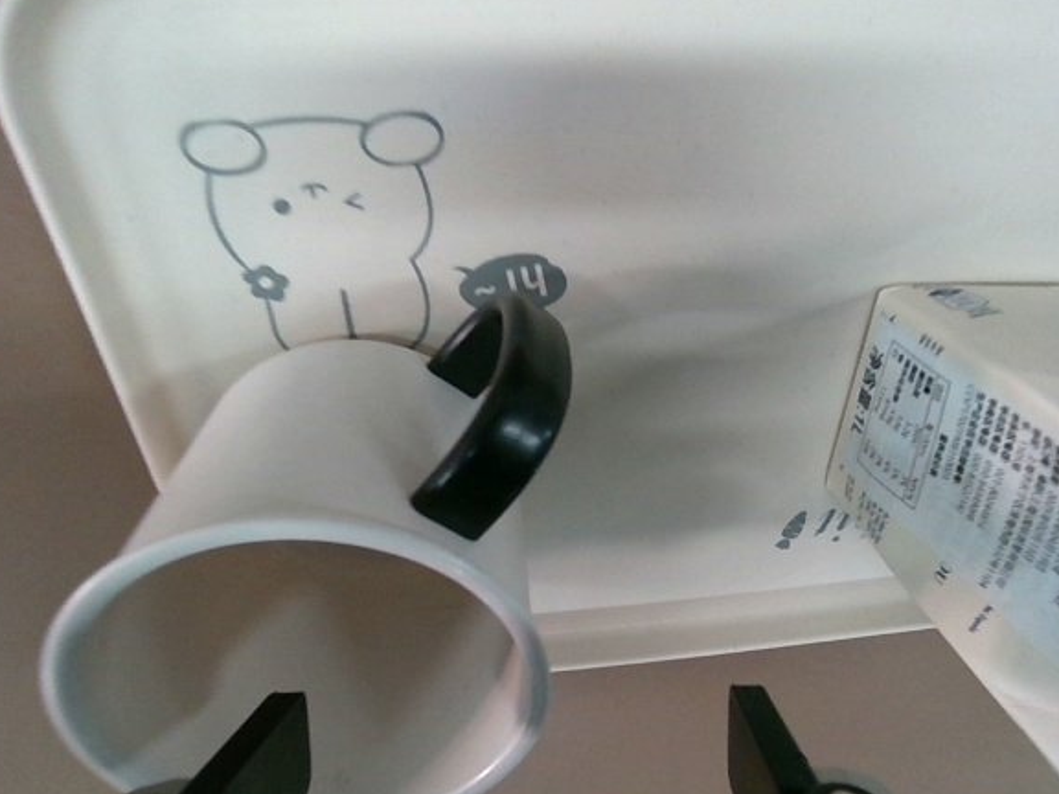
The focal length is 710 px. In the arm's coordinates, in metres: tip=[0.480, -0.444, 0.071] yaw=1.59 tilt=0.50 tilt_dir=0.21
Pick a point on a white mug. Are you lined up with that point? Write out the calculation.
White mug: pixel (313, 594)
Spot straight below the gripper: (524, 705)
Error right in the picture: about -0.058 m
Error up in the picture: about -0.008 m (as if seen from straight overhead; perspective puts the point's pixel above the landing spot)
Picture right, in the arm's axes = (cos(yaw), sin(yaw)) = (cos(1.59), sin(1.59)) = (-0.019, 1.000)
Picture up, in the arm's axes = (-sin(yaw), cos(yaw)) = (-1.000, -0.019)
Move = error right * picture right + error up * picture up = -0.058 * (-0.019, 1.000) + (-0.008) * (-1.000, -0.019) = (0.009, -0.058) m
Target = tip + move = (0.480, -0.444) + (0.009, -0.058) = (0.489, -0.502) m
Length of the move = sqrt(0.009^2 + (-0.058)^2) = 0.059 m
Lined up (within 0.02 m)? 0.059 >= 0.02, so no
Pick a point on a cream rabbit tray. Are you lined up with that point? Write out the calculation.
Cream rabbit tray: pixel (745, 208)
Spot straight below the gripper: (524, 705)
Error right in the picture: about 0.069 m
Error up in the picture: about 0.088 m
Picture right, in the arm's axes = (cos(yaw), sin(yaw)) = (cos(1.59), sin(1.59)) = (-0.019, 1.000)
Picture up, in the arm's axes = (-sin(yaw), cos(yaw)) = (-1.000, -0.019)
Move = error right * picture right + error up * picture up = 0.069 * (-0.019, 1.000) + 0.088 * (-1.000, -0.019) = (-0.089, 0.067) m
Target = tip + move = (0.480, -0.444) + (-0.089, 0.067) = (0.391, -0.377) m
Length of the move = sqrt((-0.089)^2 + 0.067^2) = 0.111 m
Lined up (within 0.02 m)? 0.111 >= 0.02, so no
